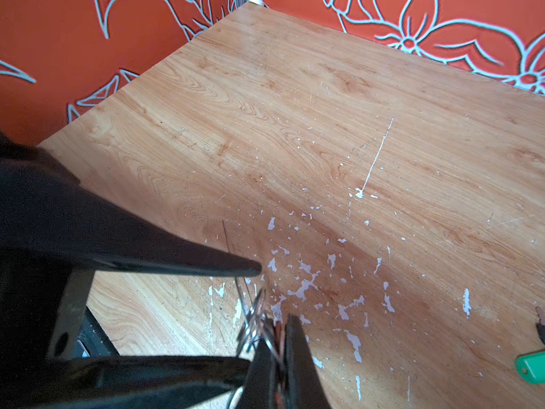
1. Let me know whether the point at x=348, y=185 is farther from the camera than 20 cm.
yes
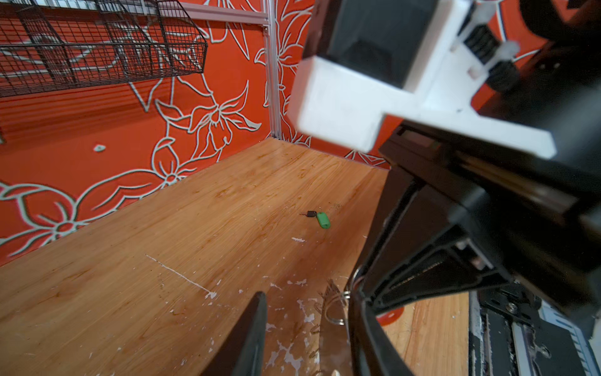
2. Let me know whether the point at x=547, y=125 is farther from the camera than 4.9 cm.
yes
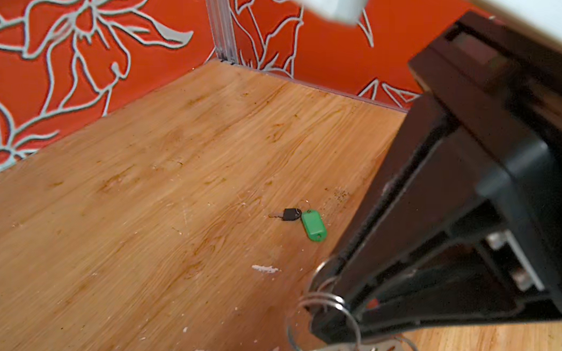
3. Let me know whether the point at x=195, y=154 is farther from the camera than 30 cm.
yes
